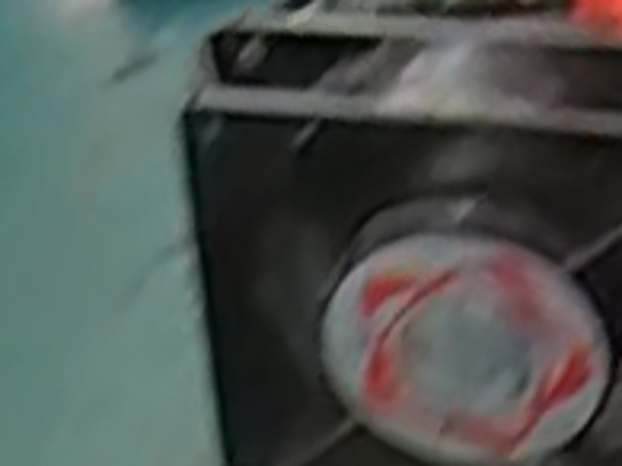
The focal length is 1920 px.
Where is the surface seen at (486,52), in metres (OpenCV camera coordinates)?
(0.038, -0.039, 0.421)

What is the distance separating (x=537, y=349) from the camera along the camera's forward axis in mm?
420

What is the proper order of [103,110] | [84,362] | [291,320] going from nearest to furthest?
1. [291,320]
2. [84,362]
3. [103,110]

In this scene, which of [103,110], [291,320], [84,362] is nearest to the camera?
[291,320]

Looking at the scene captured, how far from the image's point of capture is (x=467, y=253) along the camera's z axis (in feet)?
1.35

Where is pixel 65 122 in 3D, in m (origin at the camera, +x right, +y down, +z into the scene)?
(-0.082, -0.037, 0.636)

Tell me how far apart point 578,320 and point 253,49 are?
0.315 feet

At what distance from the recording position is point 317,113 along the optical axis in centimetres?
39.9

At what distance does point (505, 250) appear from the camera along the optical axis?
40.9 centimetres

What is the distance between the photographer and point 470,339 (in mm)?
427

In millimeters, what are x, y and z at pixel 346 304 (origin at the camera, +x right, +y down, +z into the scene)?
(8, 16, 425)

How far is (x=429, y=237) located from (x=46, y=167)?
226 mm

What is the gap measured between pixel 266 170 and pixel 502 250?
53mm

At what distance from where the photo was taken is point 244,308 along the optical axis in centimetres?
44.4

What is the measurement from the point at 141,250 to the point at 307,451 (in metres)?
0.12

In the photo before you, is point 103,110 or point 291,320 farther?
point 103,110

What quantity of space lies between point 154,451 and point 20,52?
0.24 metres

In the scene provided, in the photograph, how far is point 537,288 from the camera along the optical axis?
41.1 centimetres

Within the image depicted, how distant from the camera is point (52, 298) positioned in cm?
56.2

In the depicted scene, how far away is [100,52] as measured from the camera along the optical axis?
69.6 centimetres

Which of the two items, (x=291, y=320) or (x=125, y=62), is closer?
(x=291, y=320)

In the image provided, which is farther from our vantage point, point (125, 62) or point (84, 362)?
point (125, 62)

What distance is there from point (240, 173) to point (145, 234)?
148 mm
